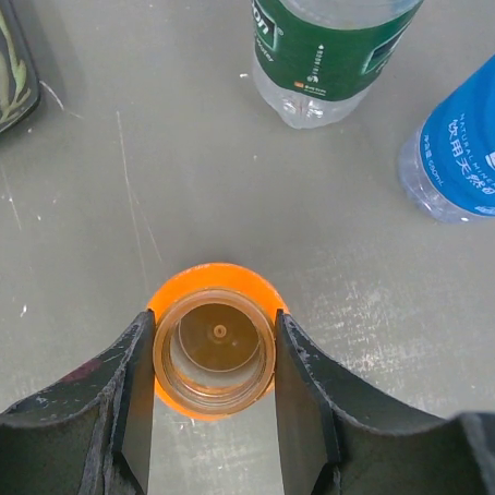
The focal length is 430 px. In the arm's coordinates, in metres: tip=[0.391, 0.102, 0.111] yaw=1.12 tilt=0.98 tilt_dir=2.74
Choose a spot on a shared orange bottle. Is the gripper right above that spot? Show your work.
Shared orange bottle: pixel (215, 353)
Spot straight below the gripper: (223, 322)
Gap right in the picture ≈ -0.002 m
Gap up in the picture ≈ -0.012 m
Picture right, in the arm's axes = (cos(yaw), sin(yaw)) = (cos(1.12), sin(1.12)) = (0.436, 0.900)
Picture up, in the arm's axes = (-sin(yaw), cos(yaw)) = (-0.900, 0.436)
Move = gap right × picture right + gap up × picture up = -0.002 × (0.436, 0.900) + (-0.012) × (-0.900, 0.436) = (0.010, -0.007) m
Goal = tip + move = (0.391, 0.102) + (0.010, -0.007) = (0.401, 0.095) m
Length of the move = √(0.010² + (-0.007)²) = 0.012 m
Lined up (within 0.02 m)? 0.012 < 0.02, so yes
